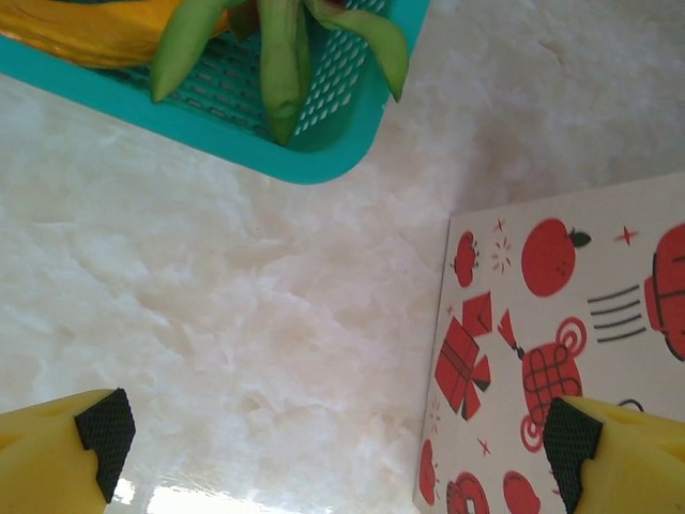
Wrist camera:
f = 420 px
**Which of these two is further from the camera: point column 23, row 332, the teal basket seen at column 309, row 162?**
That would be point column 23, row 332.

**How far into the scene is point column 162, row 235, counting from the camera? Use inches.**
It's 10.5 inches away.

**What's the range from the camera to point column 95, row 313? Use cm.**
Its depth is about 25.8 centimetres.

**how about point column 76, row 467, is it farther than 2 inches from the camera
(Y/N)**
Y

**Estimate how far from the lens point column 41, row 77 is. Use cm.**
I'd say 16.1 centimetres.

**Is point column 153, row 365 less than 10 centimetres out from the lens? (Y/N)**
N

